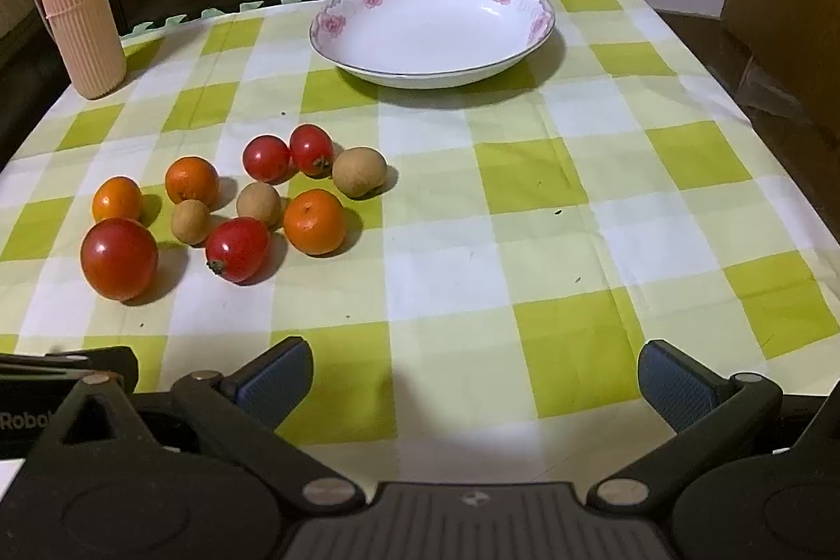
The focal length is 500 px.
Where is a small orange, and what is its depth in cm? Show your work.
Position in the image: (315, 225)
Opposite edges: (301, 194), (330, 252)
Apparent span = √((330 - 301)² + (252 - 194)²) = 65 px
True span ≈ 3.2 cm
Depth = focal length × true span / apparent span = 500 × 3.2 / 65 = 24.6 cm
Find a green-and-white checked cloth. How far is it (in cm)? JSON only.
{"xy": [580, 205], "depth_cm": 26.8}
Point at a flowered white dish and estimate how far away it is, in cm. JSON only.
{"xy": [416, 29], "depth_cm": 38.5}
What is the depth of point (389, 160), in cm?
29.1
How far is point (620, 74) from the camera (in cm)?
35.1
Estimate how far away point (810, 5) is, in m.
0.608
